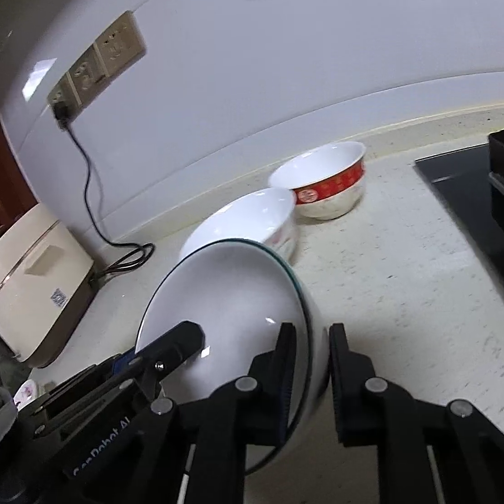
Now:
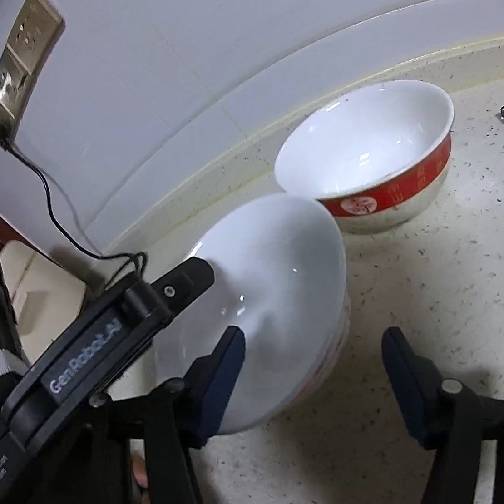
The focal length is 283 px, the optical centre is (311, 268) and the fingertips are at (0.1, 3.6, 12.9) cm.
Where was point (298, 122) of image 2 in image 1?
[285, 161]
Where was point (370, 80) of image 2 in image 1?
[338, 142]
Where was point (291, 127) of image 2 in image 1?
[281, 164]
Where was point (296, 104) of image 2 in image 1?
[289, 152]
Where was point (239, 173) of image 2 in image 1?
[240, 195]
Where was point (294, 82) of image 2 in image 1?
[290, 137]
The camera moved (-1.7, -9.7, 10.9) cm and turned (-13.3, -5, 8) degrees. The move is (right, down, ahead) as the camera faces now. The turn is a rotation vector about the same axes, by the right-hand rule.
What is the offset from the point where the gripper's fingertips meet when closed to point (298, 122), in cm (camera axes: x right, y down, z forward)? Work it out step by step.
In image 1: (285, 161)
Lens distortion: too large to triangulate
Estimated depth ≈ 27.7 cm
Right of the camera ≈ -1.4 cm
Down from the camera ≈ -15.8 cm
From the fingertips = (right, down, depth) - fingertips = (-1.4, -15.8, 27.7) - (0.1, 3.6, 12.9) = (-1.5, -19.4, 14.8) cm
Is that point where the fingertips would close? no
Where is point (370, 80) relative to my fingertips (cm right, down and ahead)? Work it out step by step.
In image 1: (338, 142)
Lens distortion: too large to triangulate
Estimated depth ≈ 23.7 cm
Right of the camera ≈ 6.0 cm
Down from the camera ≈ -19.2 cm
From the fingertips = (right, down, depth) - fingertips = (6.0, -19.2, 23.7) - (0.1, 3.6, 12.9) = (5.9, -22.8, 10.8) cm
Is that point where the fingertips would close? no
